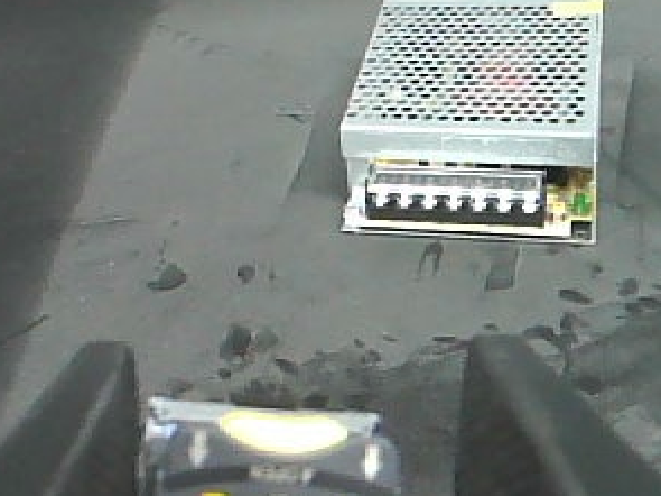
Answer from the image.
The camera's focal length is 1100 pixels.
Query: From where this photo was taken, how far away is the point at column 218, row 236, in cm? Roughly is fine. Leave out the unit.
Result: 45
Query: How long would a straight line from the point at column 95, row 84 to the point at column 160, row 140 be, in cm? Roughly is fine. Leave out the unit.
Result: 7
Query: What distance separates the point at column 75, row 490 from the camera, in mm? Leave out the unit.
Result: 91
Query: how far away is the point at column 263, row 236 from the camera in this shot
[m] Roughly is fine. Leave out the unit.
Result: 0.45
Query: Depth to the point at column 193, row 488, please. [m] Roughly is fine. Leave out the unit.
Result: 0.11
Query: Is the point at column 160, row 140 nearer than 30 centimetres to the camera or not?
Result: Nope.
